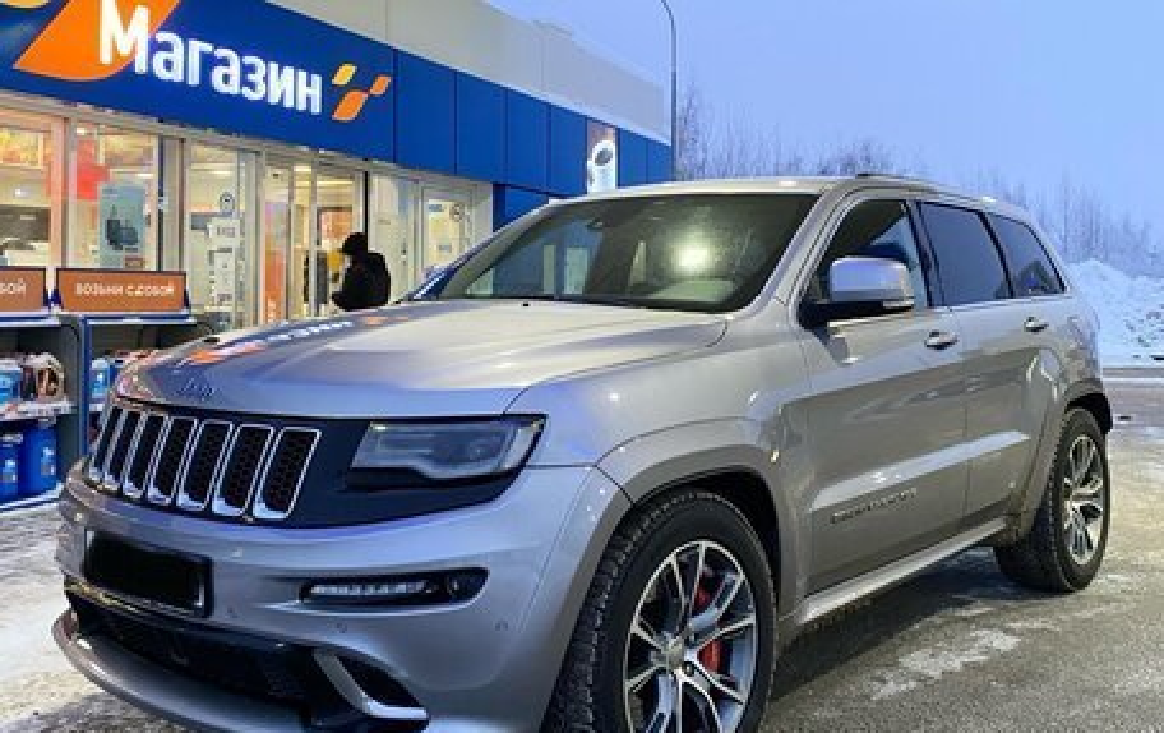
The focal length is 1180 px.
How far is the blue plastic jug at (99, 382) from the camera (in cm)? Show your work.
Endpoints: (100, 357), (101, 402)
Physical span ≈ 30.8 cm
Span in pixels = √((101 − 100)² + (402 − 357)²) = 45 px
Depth = focal length × physical span ÷ span in pixels = 1180 × 30.8 ÷ 45 = 807.6 cm
